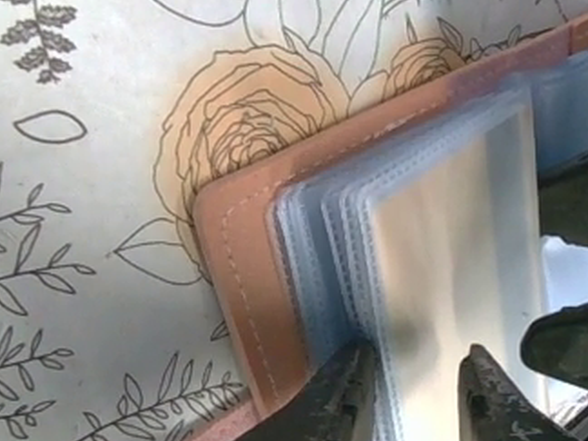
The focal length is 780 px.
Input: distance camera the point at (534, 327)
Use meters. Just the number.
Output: 0.143
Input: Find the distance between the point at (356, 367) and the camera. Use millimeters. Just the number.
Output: 125
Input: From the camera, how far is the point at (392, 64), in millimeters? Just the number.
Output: 148
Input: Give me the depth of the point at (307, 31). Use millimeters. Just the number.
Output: 134
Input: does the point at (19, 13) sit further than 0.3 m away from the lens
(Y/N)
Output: N
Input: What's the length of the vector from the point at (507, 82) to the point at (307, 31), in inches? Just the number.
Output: 2.1
